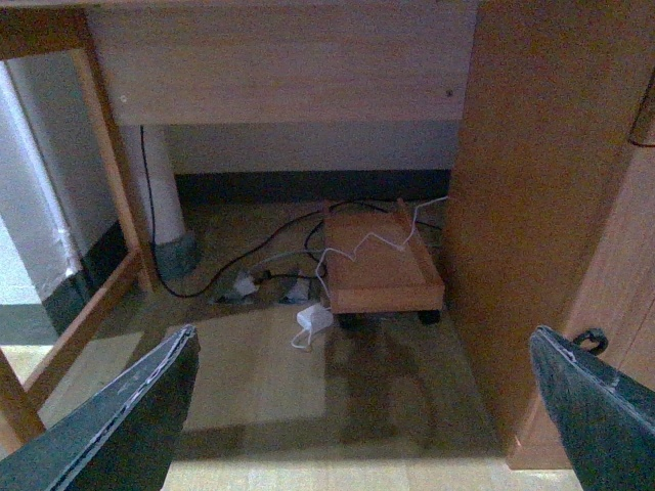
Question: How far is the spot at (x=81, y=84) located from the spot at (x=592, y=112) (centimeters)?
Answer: 89.7 centimeters.

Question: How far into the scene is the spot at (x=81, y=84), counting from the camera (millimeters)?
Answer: 822 millimeters.

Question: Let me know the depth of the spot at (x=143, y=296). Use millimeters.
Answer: 1016 millimeters.

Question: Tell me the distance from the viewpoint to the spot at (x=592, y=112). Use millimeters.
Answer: 438 millimeters.

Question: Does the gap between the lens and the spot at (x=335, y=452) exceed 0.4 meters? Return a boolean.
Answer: True

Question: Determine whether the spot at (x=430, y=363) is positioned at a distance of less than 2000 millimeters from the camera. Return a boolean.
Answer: True

